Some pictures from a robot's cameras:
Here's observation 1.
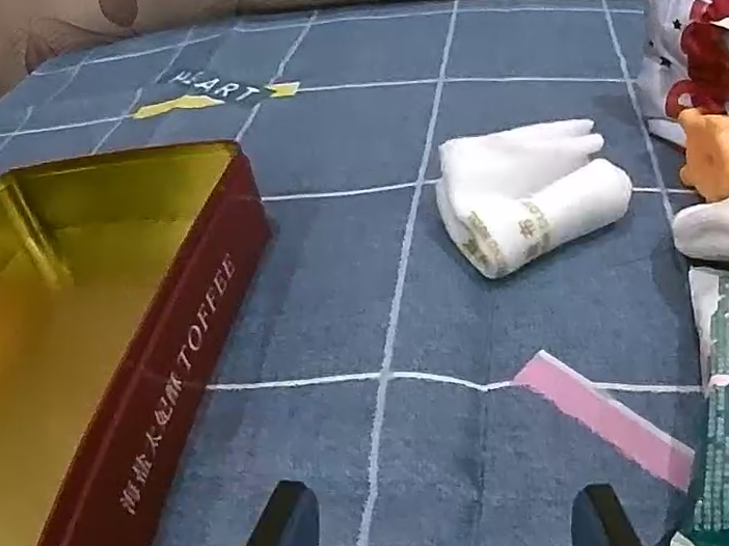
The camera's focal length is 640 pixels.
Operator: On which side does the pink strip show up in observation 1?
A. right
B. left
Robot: A.
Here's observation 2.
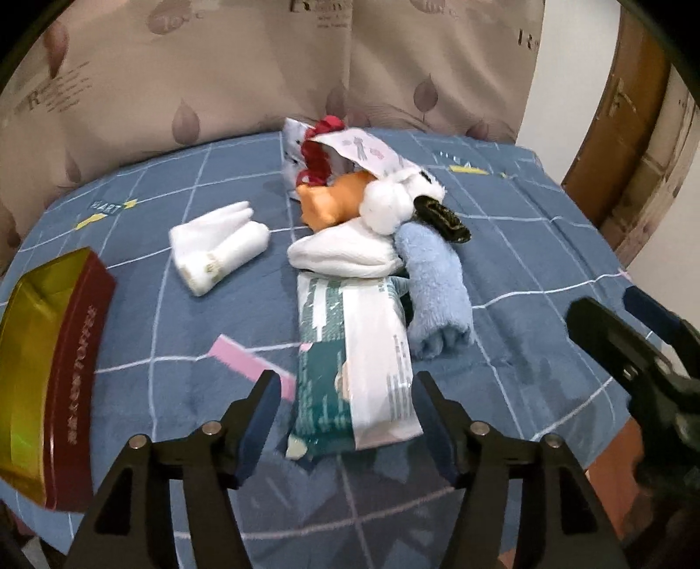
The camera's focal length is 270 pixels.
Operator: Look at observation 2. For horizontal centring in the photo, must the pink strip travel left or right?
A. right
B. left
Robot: A.
